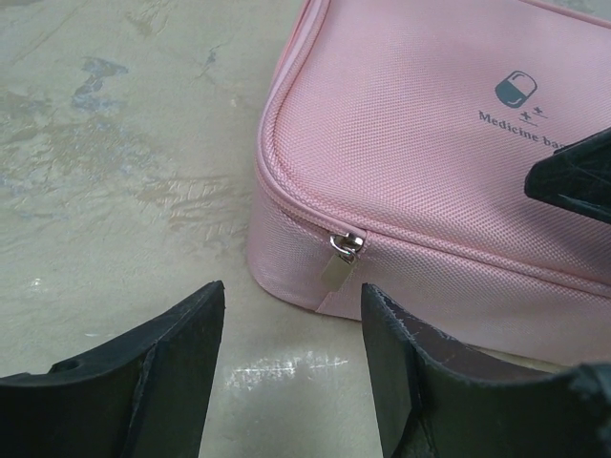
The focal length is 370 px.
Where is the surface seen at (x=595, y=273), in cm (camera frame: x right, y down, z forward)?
(11.1, 1.6, 14.4)

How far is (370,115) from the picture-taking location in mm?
162

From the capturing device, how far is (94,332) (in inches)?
7.33

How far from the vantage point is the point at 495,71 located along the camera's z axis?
0.20 meters

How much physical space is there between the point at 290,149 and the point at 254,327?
0.10m

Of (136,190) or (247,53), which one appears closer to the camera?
(136,190)

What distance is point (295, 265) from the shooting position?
0.559ft

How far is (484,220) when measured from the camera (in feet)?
0.47

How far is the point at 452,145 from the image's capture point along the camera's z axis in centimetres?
16.5

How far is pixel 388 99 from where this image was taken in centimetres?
17.0

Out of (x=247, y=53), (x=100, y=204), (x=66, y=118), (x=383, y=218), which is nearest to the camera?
(x=383, y=218)

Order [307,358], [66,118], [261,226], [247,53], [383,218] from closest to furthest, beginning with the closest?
[383,218]
[261,226]
[307,358]
[66,118]
[247,53]

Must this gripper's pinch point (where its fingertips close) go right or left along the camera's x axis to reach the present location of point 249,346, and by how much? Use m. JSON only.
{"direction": "left", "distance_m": 0.025}

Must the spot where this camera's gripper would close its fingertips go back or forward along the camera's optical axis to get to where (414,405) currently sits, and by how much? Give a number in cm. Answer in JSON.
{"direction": "back", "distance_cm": 7.2}

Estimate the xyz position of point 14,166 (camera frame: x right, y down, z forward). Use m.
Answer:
(-0.180, -0.040, 0.223)

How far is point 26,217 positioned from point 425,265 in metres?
0.22

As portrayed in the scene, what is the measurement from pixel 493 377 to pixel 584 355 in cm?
17.8

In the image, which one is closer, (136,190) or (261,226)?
(261,226)

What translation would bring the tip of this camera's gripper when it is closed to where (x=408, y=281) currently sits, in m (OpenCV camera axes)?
(0.048, -0.004, 0.004)

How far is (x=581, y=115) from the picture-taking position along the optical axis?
202mm

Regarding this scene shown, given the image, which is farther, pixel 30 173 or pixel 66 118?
pixel 66 118

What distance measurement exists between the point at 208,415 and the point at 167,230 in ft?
0.35

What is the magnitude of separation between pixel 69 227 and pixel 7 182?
4.9 centimetres

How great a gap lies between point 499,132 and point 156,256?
0.19m

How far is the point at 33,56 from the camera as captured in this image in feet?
0.88

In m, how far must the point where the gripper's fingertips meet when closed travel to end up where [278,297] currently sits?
0.06

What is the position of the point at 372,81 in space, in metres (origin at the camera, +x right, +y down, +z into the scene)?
(0.029, -0.071, 0.174)
